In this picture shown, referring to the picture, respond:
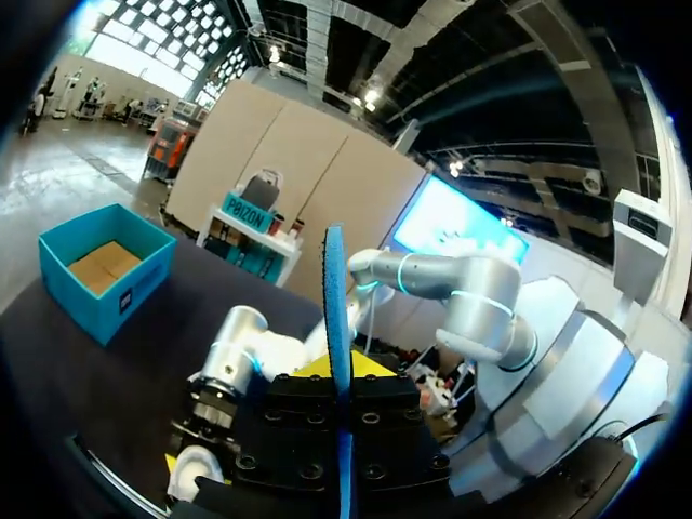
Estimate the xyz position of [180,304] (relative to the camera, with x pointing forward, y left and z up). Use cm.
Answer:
(54.0, 48.4, -11.7)

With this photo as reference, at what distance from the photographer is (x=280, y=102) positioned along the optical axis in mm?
1802

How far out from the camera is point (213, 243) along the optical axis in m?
1.591

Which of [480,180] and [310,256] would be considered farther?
[480,180]

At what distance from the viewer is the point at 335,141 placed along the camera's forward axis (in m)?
1.890

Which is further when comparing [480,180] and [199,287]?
[480,180]

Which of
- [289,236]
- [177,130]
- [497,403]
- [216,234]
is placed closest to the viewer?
[497,403]

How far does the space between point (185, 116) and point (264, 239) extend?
332.2cm

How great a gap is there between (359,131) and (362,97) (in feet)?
14.844

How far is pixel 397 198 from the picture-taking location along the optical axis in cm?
199.1

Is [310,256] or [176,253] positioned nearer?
[176,253]

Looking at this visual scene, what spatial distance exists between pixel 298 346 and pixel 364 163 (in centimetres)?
187.5

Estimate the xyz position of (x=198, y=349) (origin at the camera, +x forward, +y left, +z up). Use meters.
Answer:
(0.463, 0.368, -0.215)

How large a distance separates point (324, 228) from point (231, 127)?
4.883ft

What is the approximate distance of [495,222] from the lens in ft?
4.945

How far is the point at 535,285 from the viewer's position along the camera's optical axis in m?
0.443

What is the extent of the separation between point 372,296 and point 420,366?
6.712ft

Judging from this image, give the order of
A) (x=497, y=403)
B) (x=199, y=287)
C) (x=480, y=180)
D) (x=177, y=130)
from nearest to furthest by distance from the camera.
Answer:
(x=497, y=403), (x=199, y=287), (x=177, y=130), (x=480, y=180)

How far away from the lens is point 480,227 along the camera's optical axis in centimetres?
157.2

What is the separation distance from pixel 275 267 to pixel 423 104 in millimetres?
5107

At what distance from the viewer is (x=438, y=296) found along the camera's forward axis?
1.430 ft

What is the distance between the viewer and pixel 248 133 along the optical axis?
188.0 cm

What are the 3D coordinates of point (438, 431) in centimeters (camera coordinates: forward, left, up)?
(165.5, -91.8, -163.8)
